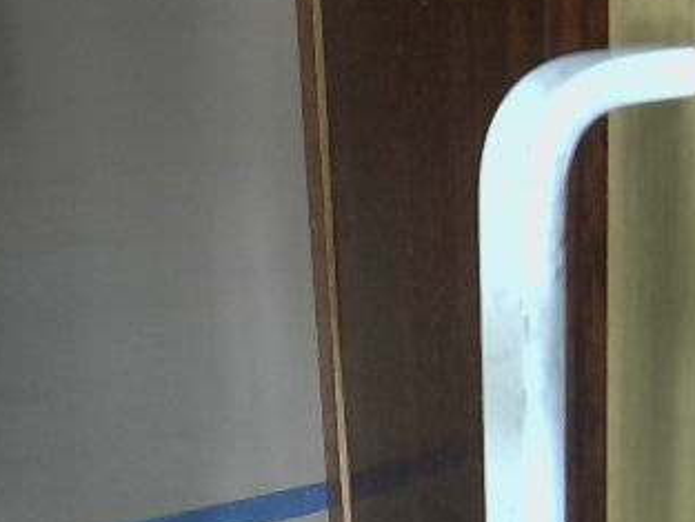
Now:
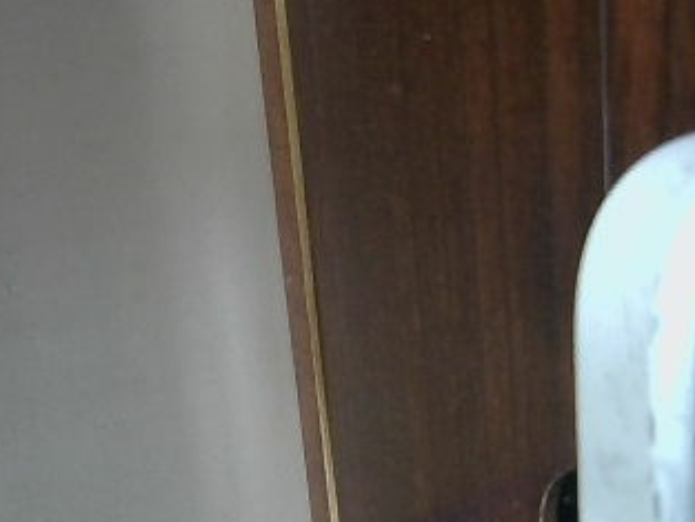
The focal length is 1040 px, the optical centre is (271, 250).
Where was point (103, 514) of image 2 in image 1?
[141, 412]
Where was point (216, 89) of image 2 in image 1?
[258, 54]
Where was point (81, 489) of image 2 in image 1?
[124, 388]
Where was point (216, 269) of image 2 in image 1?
[250, 209]
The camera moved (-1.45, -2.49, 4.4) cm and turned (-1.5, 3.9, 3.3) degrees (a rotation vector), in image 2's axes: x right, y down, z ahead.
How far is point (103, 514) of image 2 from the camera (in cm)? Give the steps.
Match in image 1: (141, 412)
Lens distortion: small
Without the rotation = (141, 412) rotated by (1.5, -3.9, -3.3) degrees = (78, 395)
Disparity in y = 395 − 514 = -119 px
Pixels from centre = 395 − 250 = 145 px
Depth = (focal length × move down − pixels from centre × move ahead) / disparity = (1040 × (-2.49) − 145 × 4.4) / (-119) = (-2589.6 − 638) / (-119) = -3227.6 / (-119) = 27.1 cm
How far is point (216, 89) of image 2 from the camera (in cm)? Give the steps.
Match in image 1: (258, 54)
Lens distortion: small
Without the rotation = (258, 54) rotated by (1.5, -3.9, -3.3) degrees = (175, 28)
Disparity in y = 28 − 89 = -61 px
Pixels from centre = 28 − 250 = -222 px
Depth = (focal length × move down − pixels from centre × move ahead) / disparity = (1040 × (-2.49) − (-222) × 4.4) / (-61) = (-2589.6 − (-976.8)) / (-61) = -1612.8 / (-61) = 26.4 cm
